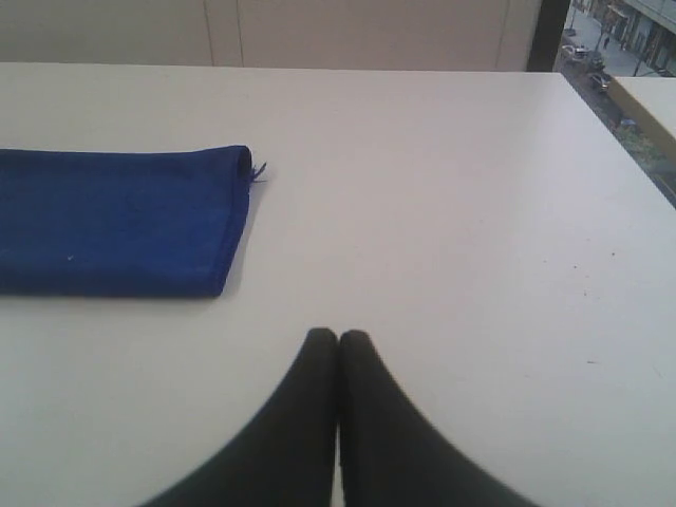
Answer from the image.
the point at <313, 391> z-depth (centimetres)	8.7
the towel at <116, 220> range from camera (centimetres)	40.3
estimated 3D distance, the point at <80, 131> to the towel at <116, 220> (centimetres)	19.4
depth of the point at <658, 257> (centimetres)	40.5
the point at <80, 131> depth (centimetres)	54.3
the point at <400, 54> depth (centimetres)	79.4
the point at <563, 274> depth from viewpoint (centimetres)	38.6
